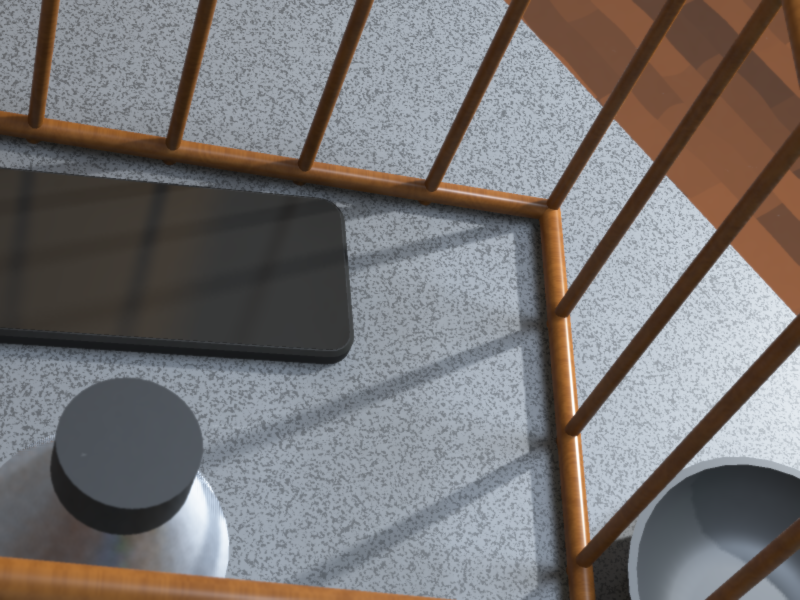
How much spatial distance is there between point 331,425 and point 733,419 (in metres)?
0.155

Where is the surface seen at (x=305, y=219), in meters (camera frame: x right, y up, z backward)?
(-0.034, 0.029, -0.554)

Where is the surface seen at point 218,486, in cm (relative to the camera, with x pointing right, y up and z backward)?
(-5.9, -6.1, -49.6)

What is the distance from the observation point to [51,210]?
526 millimetres

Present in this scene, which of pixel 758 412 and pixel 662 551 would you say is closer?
pixel 662 551

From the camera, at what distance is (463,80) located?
2.048 feet

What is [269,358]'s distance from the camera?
20.64 inches

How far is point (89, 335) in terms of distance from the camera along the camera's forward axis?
19.85 inches

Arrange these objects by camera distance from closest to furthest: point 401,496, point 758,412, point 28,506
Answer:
1. point 28,506
2. point 401,496
3. point 758,412

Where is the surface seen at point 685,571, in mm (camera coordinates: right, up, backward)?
(98, -93, -523)

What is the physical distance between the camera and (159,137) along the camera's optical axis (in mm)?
554

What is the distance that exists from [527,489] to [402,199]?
125 mm

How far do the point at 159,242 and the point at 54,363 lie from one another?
0.058 metres

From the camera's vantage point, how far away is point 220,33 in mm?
602

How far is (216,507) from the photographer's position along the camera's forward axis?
0.359m

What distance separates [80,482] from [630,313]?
318mm

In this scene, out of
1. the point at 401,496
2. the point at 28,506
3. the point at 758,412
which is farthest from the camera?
the point at 758,412

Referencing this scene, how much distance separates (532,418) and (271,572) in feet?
0.377

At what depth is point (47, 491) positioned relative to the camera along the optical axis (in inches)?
12.78

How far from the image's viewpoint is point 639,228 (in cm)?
60.7

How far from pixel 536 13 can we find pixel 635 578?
1323 millimetres
